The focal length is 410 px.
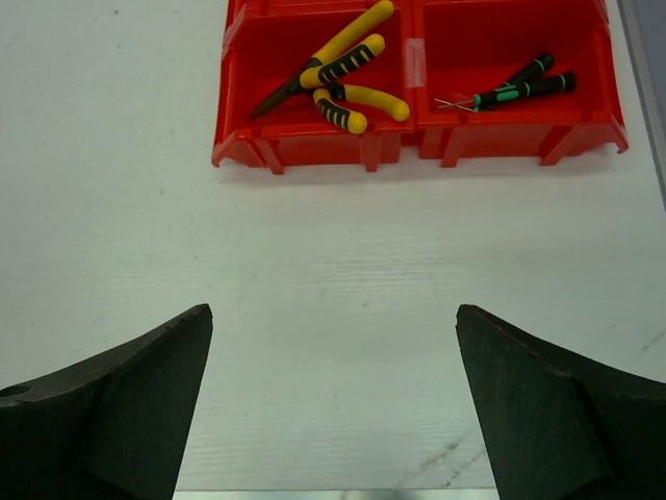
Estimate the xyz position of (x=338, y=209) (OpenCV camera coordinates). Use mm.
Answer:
(1, -39, 377)

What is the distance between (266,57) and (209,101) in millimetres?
78

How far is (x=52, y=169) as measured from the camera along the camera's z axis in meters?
0.418

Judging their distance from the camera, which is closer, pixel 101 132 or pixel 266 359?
pixel 266 359

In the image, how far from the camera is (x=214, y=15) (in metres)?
0.442

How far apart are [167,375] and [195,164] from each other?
0.331m

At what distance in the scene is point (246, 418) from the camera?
343mm

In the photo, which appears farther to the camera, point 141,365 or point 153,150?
point 153,150

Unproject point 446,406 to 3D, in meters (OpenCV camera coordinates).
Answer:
(0.088, 0.124, 0.329)

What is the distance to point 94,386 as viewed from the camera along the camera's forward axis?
0.259ft

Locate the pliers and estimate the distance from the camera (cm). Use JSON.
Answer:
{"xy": [335, 73], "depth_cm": 30.5}

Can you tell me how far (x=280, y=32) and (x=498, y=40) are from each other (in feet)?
0.633

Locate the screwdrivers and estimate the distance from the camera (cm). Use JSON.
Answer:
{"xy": [517, 88], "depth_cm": 35.9}

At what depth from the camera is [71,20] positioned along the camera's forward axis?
0.460 meters

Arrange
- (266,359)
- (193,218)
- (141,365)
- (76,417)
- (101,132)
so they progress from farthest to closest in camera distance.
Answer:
(101,132)
(193,218)
(266,359)
(141,365)
(76,417)

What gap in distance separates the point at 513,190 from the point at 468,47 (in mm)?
136

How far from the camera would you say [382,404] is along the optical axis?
335mm

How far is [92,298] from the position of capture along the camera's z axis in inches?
15.03

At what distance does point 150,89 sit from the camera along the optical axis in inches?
16.88
